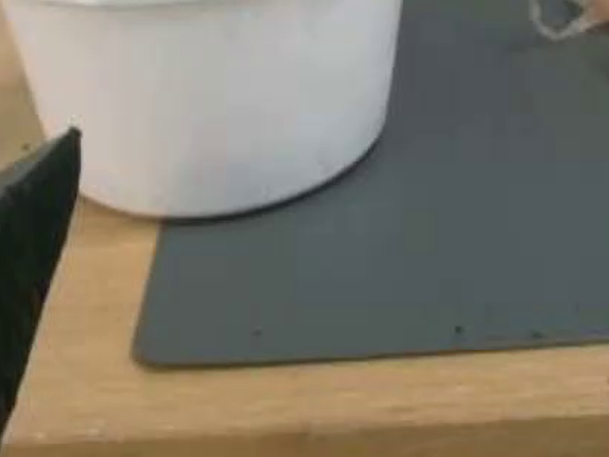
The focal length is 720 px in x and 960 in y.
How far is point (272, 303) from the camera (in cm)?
28.7
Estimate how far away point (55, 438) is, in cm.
24.6
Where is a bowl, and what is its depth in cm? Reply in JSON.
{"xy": [209, 33], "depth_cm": 28.6}
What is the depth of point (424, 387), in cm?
25.2
